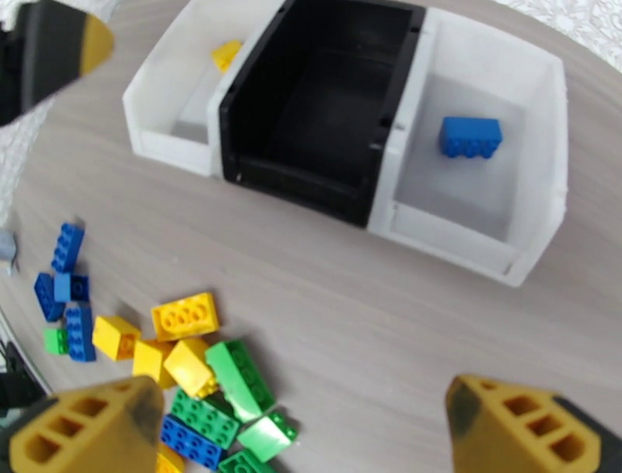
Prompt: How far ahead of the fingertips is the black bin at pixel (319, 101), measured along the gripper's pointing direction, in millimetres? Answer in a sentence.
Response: Looking down the gripper's axis, the fingertips are behind the black bin at pixel (319, 101) by 248 mm.

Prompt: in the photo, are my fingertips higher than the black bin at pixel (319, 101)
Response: No.

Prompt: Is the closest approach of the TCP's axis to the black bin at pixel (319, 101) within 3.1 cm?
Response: no

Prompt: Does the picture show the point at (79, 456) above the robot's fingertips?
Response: No.

